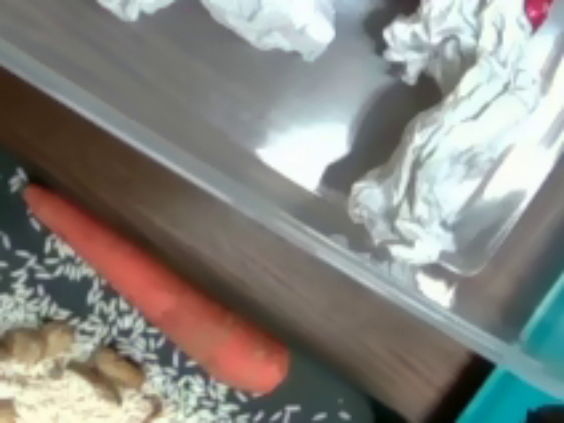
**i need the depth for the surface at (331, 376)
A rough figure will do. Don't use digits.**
thirty-nine centimetres

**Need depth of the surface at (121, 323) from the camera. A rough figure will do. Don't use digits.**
thirty-seven centimetres

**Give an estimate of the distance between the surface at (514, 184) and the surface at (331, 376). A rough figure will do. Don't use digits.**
eleven centimetres

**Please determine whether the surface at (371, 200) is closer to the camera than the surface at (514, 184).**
yes

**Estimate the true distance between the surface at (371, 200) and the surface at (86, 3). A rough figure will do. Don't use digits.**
fourteen centimetres

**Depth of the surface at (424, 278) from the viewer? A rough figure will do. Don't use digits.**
thirty-eight centimetres

